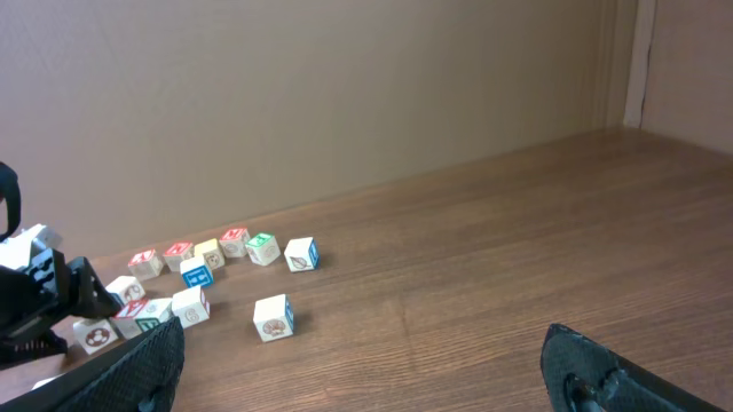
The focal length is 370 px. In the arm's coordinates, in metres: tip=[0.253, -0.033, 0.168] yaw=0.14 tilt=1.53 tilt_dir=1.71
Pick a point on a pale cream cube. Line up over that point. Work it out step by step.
Pale cream cube: pixel (191, 308)
Going straight down, the gripper lands: below the picture
Error right in the picture ≈ -0.220 m
Error up in the picture ≈ 0.235 m
Picture right, in the arm's axes = (cos(yaw), sin(yaw)) = (cos(0.14), sin(0.14)) = (0.990, 0.140)
Picture up, in the arm's axes = (-sin(yaw), cos(yaw)) = (-0.140, 0.990)
Move = error right × picture right + error up × picture up = -0.220 × (0.990, 0.140) + 0.235 × (-0.140, 0.990) = (-0.251, 0.202) m
New position = tip + move = (0.253, -0.033) + (-0.251, 0.202) = (0.002, 0.169) m
Distance to move = √((-0.251)² + 0.202²) = 0.322 m
Lined up already (within 0.02 m)? 0.322 ≥ 0.02, so no
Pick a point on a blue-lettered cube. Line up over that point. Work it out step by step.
Blue-lettered cube: pixel (273, 318)
Going straight down, the gripper lands: below the picture
Error right in the picture ≈ -0.118 m
Error up in the picture ≈ 0.193 m
Picture right, in the arm's axes = (cos(yaw), sin(yaw)) = (cos(0.14), sin(0.14)) = (0.990, 0.140)
Picture up, in the arm's axes = (-sin(yaw), cos(yaw)) = (-0.140, 0.990)
Move = error right × picture right + error up × picture up = -0.118 × (0.990, 0.140) + 0.193 × (-0.140, 0.990) = (-0.144, 0.175) m
New position = tip + move = (0.253, -0.033) + (-0.144, 0.175) = (0.109, 0.142) m
Distance to move = √((-0.144)² + 0.175²) = 0.227 m
Lined up already (within 0.02 m)? 0.227 ≥ 0.02, so no
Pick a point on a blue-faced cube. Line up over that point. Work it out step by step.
Blue-faced cube: pixel (197, 275)
Going straight down, the gripper lands: below the picture
Error right in the picture ≈ -0.246 m
Error up in the picture ≈ 0.305 m
Picture right, in the arm's axes = (cos(yaw), sin(yaw)) = (cos(0.14), sin(0.14)) = (0.990, 0.140)
Picture up, in the arm's axes = (-sin(yaw), cos(yaw)) = (-0.140, 0.990)
Move = error right × picture right + error up × picture up = -0.246 × (0.990, 0.140) + 0.305 × (-0.140, 0.990) = (-0.286, 0.268) m
New position = tip + move = (0.253, -0.033) + (-0.286, 0.268) = (-0.033, 0.235) m
Distance to move = √((-0.286)² + 0.268²) = 0.392 m
Lined up already (within 0.02 m)? 0.392 ≥ 0.02, so no
